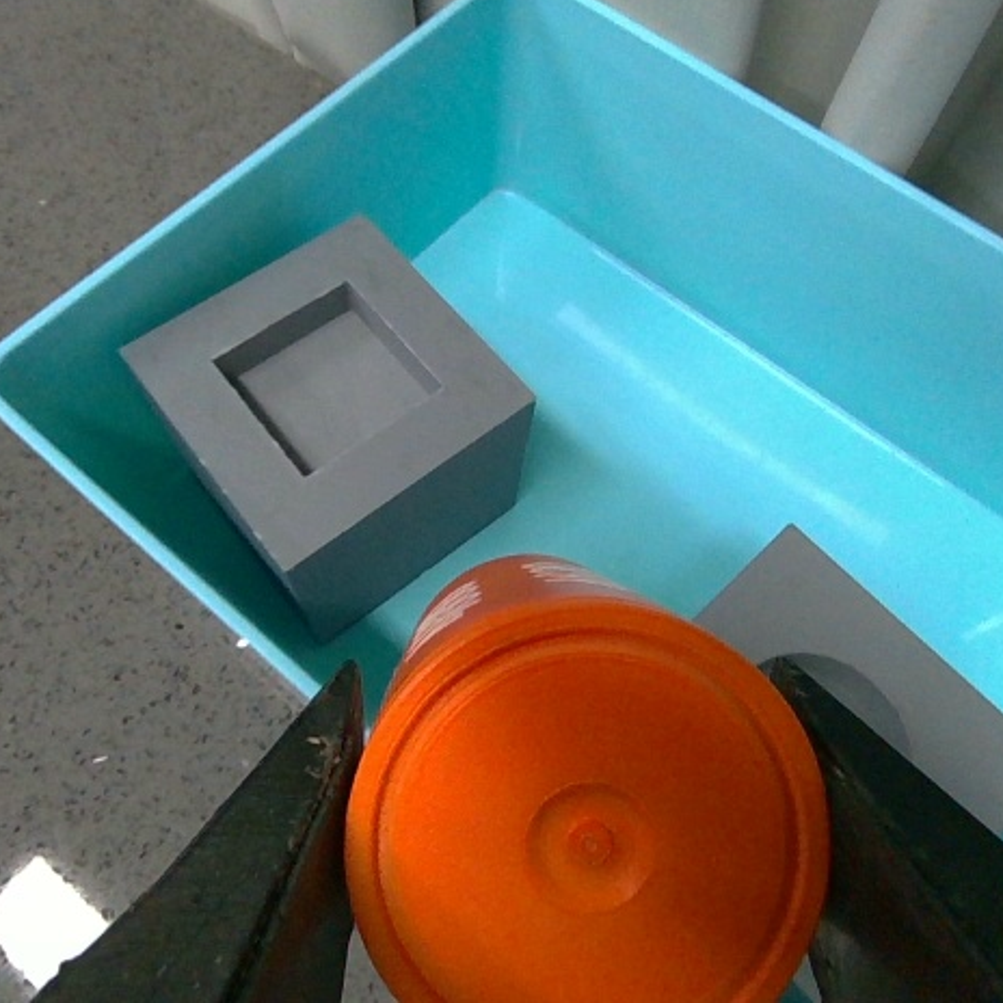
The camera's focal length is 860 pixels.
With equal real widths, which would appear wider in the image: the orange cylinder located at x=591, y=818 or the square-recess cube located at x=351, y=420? the orange cylinder
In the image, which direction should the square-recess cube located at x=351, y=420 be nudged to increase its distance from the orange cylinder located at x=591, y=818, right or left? left
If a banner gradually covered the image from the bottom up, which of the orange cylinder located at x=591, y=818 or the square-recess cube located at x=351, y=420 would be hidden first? the orange cylinder
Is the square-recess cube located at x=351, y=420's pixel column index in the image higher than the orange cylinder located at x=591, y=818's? no
